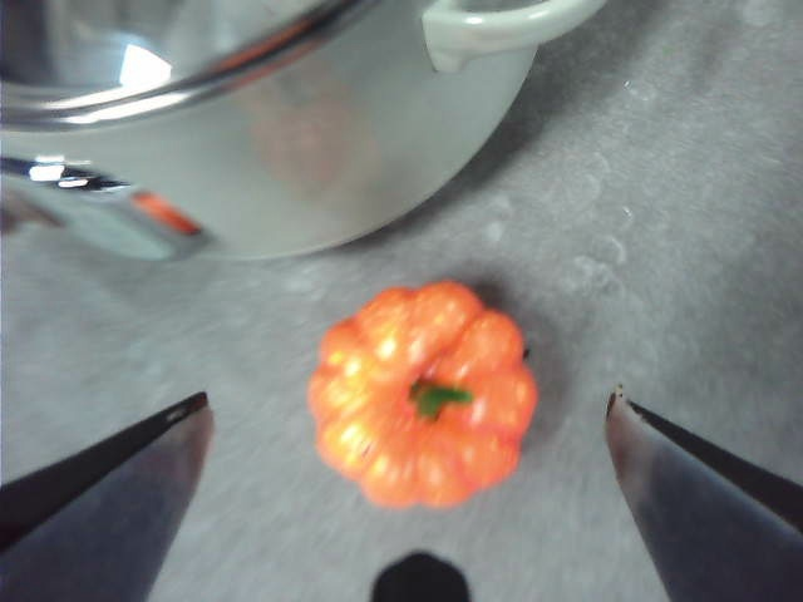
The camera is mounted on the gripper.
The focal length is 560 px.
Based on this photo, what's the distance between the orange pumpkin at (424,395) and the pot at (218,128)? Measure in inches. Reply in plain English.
Best guess: 4.1 inches.
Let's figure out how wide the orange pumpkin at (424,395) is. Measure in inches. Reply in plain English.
Roughly 3.1 inches.
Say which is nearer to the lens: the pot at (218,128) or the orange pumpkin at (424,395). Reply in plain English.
The pot is the nearer one.
